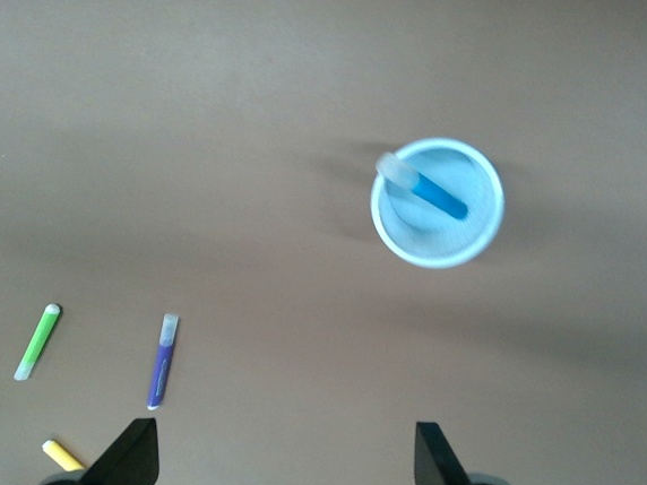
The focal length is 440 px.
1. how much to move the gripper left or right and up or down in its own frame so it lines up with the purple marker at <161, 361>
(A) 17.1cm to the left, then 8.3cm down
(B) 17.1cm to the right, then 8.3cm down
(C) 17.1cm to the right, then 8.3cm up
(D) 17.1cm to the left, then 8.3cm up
A
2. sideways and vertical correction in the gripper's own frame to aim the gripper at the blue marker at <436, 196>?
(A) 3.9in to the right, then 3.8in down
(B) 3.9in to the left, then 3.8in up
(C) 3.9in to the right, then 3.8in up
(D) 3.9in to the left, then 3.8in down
C
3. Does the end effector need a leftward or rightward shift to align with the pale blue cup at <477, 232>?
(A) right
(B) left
A
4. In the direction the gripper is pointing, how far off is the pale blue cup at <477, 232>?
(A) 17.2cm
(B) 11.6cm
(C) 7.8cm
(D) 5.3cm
A
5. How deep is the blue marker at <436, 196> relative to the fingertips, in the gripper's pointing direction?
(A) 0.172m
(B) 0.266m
A
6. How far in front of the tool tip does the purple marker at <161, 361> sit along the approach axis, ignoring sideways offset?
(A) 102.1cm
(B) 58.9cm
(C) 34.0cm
C
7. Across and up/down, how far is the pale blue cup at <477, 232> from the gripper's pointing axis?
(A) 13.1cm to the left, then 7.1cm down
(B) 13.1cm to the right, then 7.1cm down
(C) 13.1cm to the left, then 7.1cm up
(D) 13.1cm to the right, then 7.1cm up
D
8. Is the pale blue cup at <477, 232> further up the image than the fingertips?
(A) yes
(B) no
A
